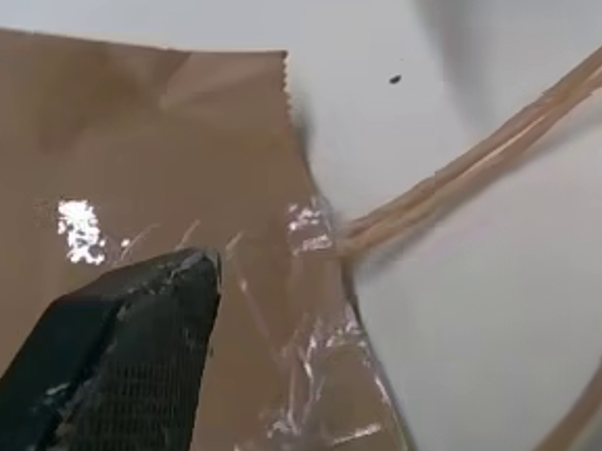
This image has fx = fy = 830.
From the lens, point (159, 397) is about 8.6 centimetres away.
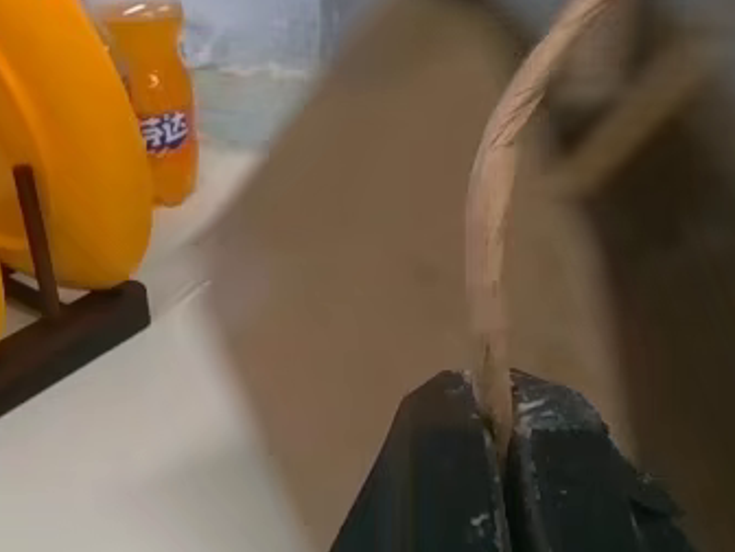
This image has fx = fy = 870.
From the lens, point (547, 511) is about 6.6 centimetres away.
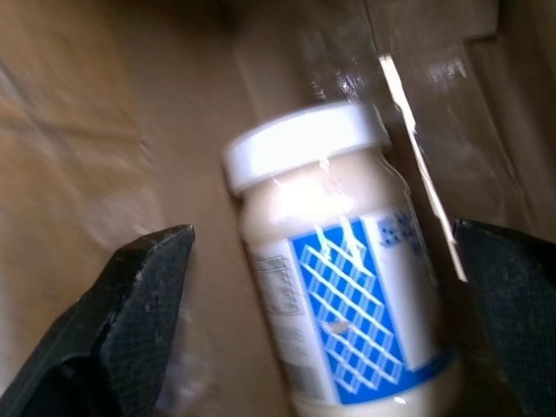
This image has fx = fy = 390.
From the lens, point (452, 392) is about 10.5 centimetres away.
